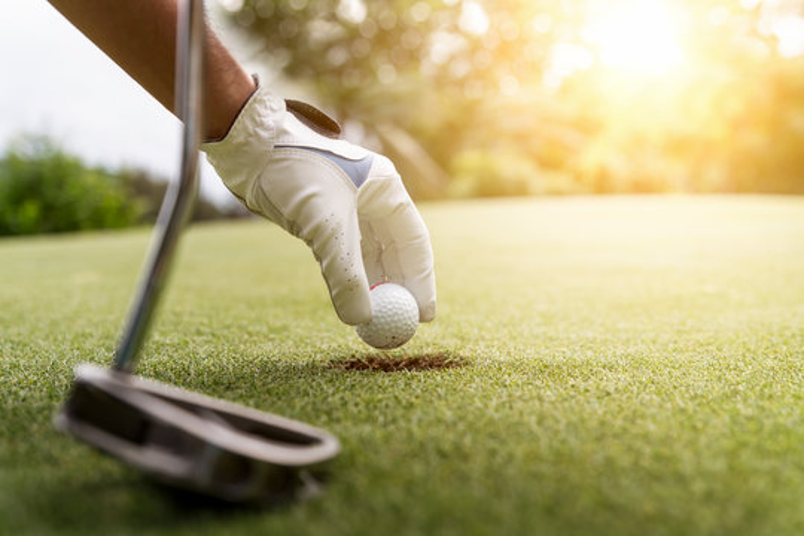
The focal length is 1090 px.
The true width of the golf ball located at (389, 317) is 1.6 inches.
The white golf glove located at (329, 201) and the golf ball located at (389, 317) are 3.4 inches apart.
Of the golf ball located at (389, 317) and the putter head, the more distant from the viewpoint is the golf ball.
